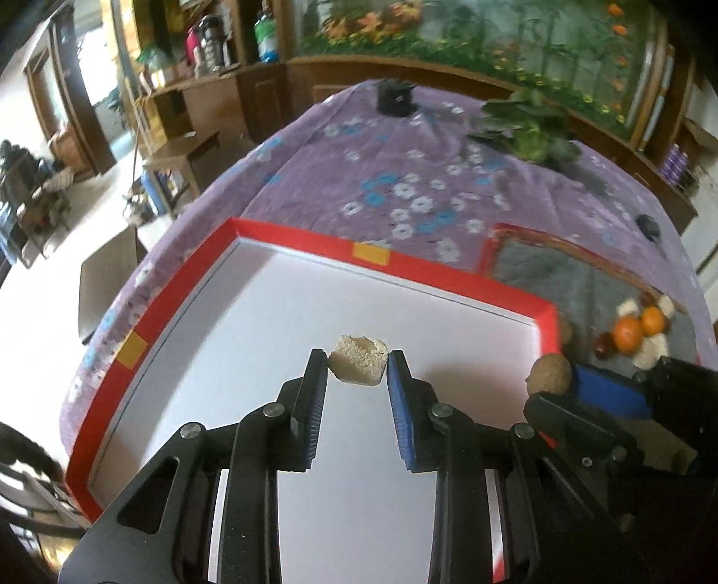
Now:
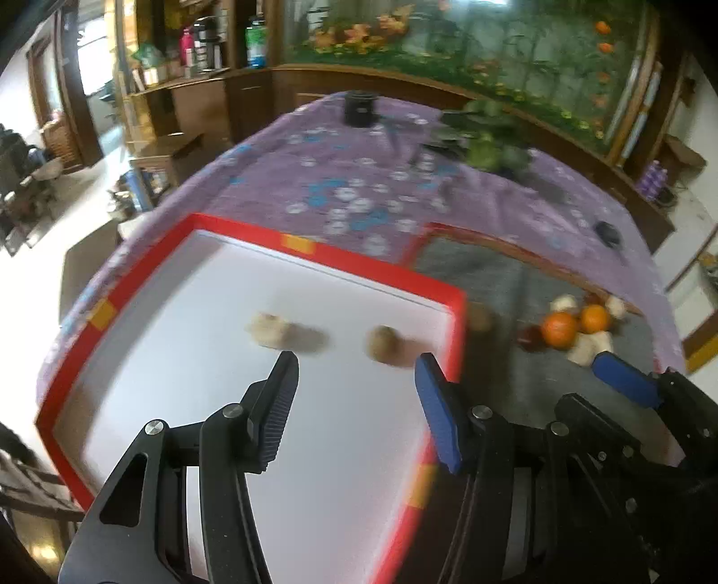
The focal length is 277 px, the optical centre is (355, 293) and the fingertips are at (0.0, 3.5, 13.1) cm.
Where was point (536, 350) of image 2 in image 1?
[606, 357]
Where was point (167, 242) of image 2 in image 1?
[203, 254]
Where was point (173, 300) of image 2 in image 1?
[217, 326]
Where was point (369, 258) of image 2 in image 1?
[448, 267]
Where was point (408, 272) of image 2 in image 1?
[490, 282]
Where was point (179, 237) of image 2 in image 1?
[217, 248]
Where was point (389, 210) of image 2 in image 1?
[453, 210]
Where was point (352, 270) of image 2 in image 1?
[431, 282]
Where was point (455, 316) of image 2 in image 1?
[544, 330]
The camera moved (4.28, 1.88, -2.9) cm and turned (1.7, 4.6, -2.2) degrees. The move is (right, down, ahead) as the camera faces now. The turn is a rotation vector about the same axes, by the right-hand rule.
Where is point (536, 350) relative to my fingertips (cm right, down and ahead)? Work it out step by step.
Same point in image 1: (606, 357)
Lens distortion: too large to triangulate
Depth by eye ≈ 20.5 cm
Right of the camera ≈ 16.1 cm
Down from the camera ≈ 5.1 cm
Offset = (right, down, depth) - fingertips = (16.1, 5.1, 20.5) - (0.0, 3.5, 13.1) = (16.1, 1.6, 7.4) cm
Would closing now pinch that exact spot? no
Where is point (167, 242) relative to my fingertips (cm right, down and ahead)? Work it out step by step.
Same point in image 1: (203, 254)
Lens distortion: too large to triangulate
Depth by eye ≈ 21.7 cm
Right of the camera ≈ -18.0 cm
Down from the camera ≈ -4.9 cm
Offset = (right, down, depth) - fingertips = (-18.0, -4.9, 21.7) - (0.0, 3.5, 13.1) = (-18.0, -8.4, 8.6) cm
Would closing now pinch that exact spot? no
